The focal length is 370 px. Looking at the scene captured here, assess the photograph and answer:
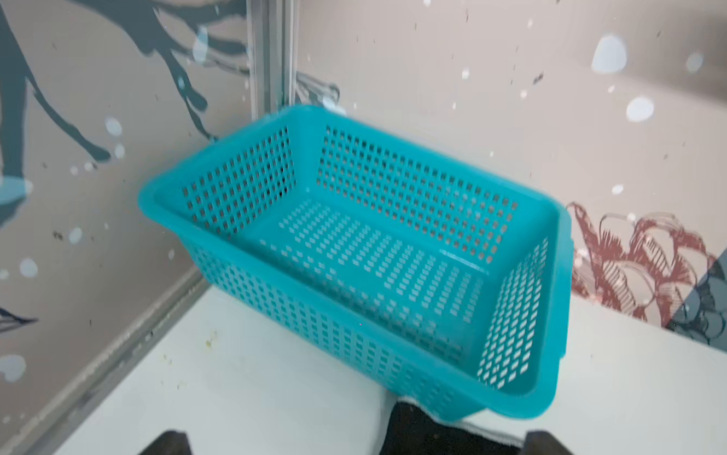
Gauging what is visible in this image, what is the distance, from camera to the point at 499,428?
0.32m

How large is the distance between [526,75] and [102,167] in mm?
415

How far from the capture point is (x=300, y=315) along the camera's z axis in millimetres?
313

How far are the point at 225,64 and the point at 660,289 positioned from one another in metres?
0.57

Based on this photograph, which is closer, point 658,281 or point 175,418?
point 175,418

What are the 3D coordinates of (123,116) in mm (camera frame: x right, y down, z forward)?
(-205, -88, 314)

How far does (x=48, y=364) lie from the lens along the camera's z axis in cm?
31.0

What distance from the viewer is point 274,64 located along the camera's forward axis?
0.45 meters

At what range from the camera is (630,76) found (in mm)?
364

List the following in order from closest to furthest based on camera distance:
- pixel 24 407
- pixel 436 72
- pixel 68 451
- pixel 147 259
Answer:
pixel 68 451 < pixel 24 407 < pixel 147 259 < pixel 436 72

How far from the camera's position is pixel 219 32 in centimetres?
38.8

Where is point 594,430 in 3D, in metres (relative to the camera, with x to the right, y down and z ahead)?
(0.209, 0.172, 0.329)

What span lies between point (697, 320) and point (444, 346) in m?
0.34

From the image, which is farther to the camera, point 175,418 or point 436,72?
point 436,72

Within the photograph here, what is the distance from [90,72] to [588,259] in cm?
54.4

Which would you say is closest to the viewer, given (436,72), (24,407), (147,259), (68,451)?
(68,451)

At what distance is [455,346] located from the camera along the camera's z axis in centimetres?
36.9

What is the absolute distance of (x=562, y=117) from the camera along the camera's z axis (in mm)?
402

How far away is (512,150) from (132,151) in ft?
1.31

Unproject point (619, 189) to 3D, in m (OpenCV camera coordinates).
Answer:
(0.288, -0.040, 0.417)

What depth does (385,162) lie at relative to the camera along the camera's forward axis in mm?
469

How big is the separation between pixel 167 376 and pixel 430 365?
0.22 m

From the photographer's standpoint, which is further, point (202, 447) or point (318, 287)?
point (318, 287)
